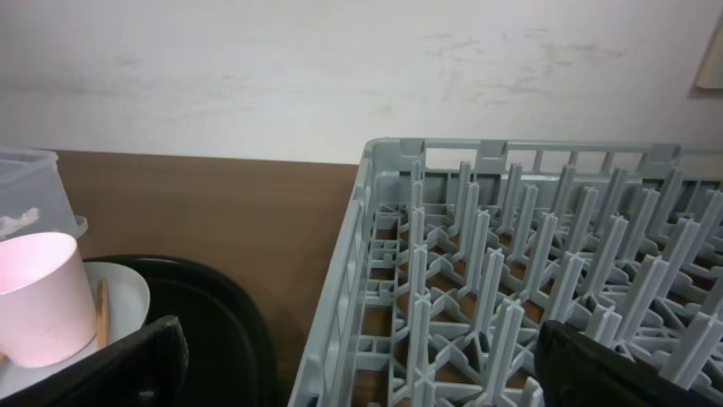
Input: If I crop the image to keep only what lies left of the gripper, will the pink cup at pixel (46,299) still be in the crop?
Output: Yes
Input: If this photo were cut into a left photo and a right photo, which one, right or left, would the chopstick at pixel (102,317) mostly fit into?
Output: Left
